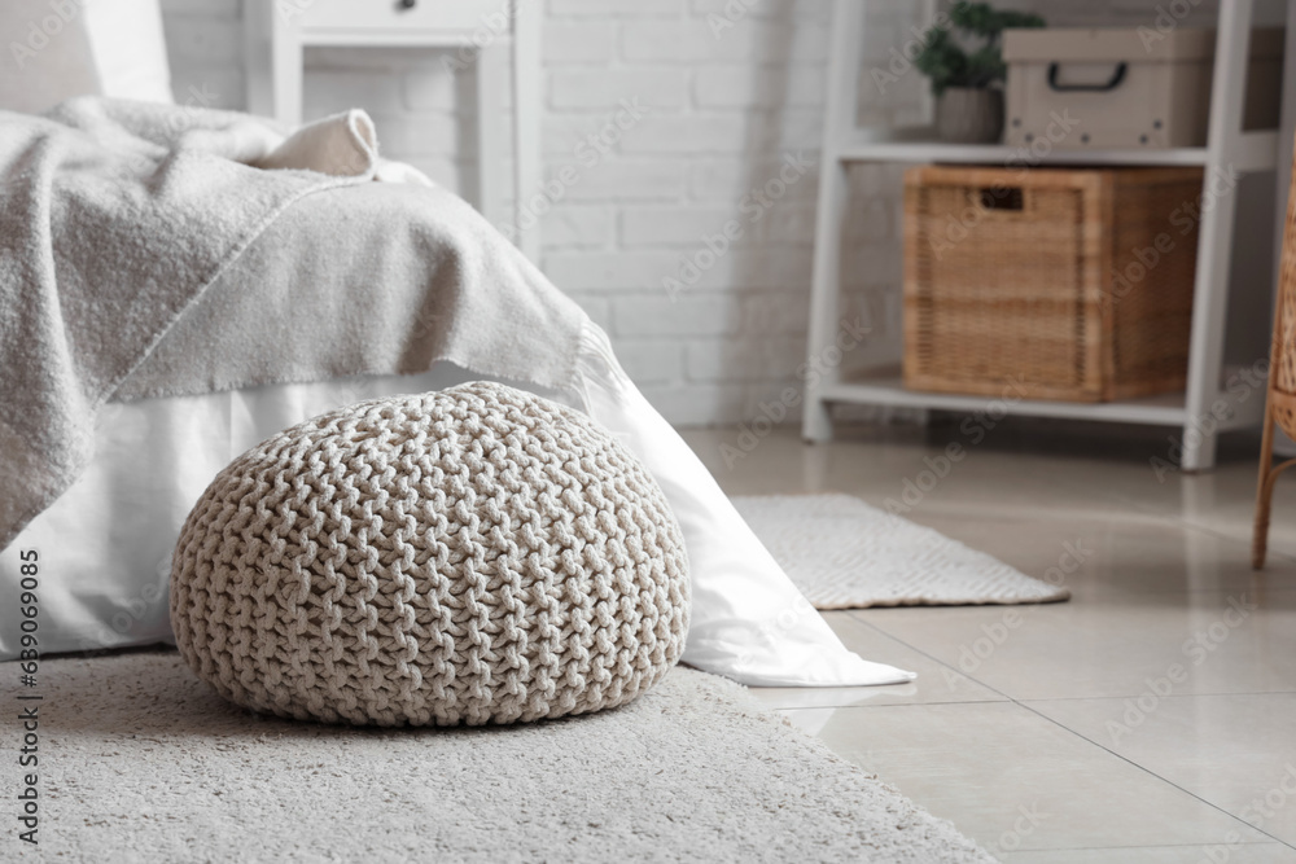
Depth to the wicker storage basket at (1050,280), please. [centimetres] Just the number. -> 380.4
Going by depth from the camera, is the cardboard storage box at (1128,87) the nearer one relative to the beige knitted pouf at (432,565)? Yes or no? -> No
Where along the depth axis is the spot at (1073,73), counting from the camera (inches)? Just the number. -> 149.3
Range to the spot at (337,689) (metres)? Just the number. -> 2.468
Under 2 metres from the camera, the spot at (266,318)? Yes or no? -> No
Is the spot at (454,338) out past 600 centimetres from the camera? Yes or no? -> No
